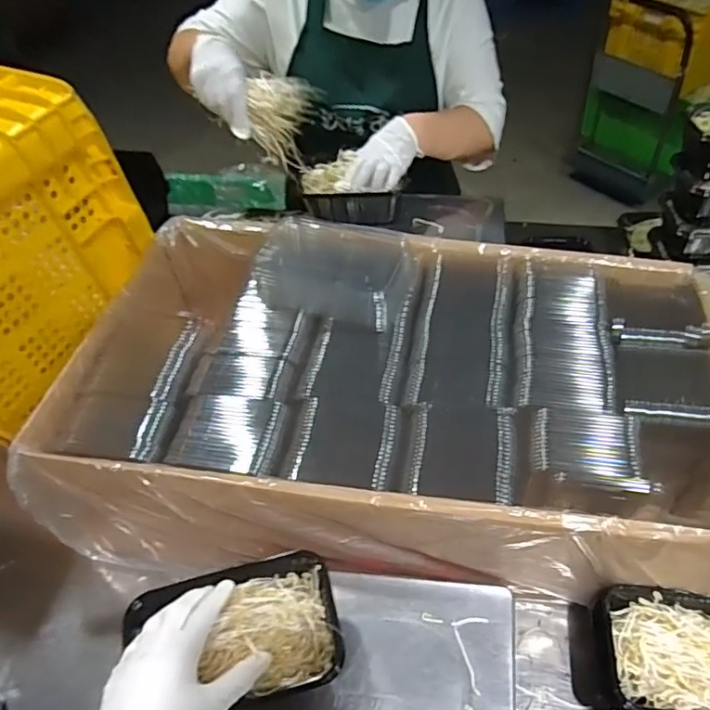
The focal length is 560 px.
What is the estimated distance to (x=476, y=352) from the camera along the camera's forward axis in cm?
74.8

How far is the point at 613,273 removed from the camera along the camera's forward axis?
730 millimetres

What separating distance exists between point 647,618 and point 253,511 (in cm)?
41.9

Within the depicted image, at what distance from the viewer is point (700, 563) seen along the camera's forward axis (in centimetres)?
46.7

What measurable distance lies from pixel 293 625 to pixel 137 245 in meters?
0.581

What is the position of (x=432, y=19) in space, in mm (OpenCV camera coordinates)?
(140, -557, 1033)

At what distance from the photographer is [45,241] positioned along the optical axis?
74.4 cm

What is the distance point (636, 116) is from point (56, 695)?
2.621m

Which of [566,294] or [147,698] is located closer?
[147,698]

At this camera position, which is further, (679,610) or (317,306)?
(317,306)

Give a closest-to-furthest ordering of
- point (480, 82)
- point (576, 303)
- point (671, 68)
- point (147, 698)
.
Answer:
point (147, 698) → point (576, 303) → point (480, 82) → point (671, 68)

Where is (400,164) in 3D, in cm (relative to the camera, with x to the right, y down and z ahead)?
(7.8, -29.3, 93.6)

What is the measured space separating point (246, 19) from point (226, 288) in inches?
20.11

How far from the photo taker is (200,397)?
2.134 feet

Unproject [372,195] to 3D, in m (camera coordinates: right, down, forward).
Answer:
(0.035, -0.251, 0.957)

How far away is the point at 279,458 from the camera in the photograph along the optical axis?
58.6 cm

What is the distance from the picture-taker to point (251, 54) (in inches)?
43.22

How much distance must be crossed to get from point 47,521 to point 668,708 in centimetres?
68.1

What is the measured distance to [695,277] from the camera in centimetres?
70.3

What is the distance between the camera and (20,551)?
725 millimetres

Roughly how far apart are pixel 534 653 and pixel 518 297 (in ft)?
1.442

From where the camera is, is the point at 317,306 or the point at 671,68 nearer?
the point at 317,306

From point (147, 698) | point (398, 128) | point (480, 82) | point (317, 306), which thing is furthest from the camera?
point (480, 82)
